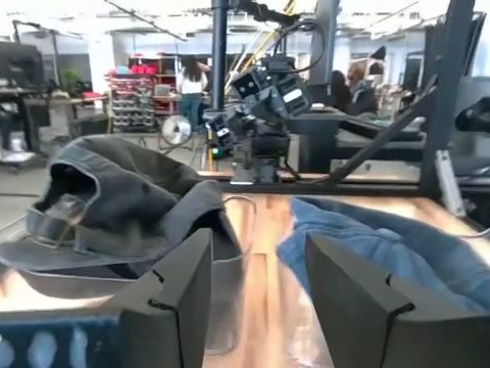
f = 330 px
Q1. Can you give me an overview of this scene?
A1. A pair of dark gripper fingers reaches over a wooden table with crumpled dark gray and blue cloth items on it. Behind the table is a black frame with robotic equipment mounted on it. Further back is a busy open workspace with shelves, a fan and a few people.

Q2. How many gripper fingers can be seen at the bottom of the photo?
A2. There are two gripper fingers.

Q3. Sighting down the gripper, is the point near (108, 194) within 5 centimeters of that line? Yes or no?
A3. No

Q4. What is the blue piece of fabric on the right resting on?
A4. A wooden tabletop

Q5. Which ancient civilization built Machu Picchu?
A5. The Inca

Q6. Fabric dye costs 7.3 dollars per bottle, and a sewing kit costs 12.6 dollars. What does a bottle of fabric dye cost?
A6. A bottle of fabric dye costs 7.3 dollars.

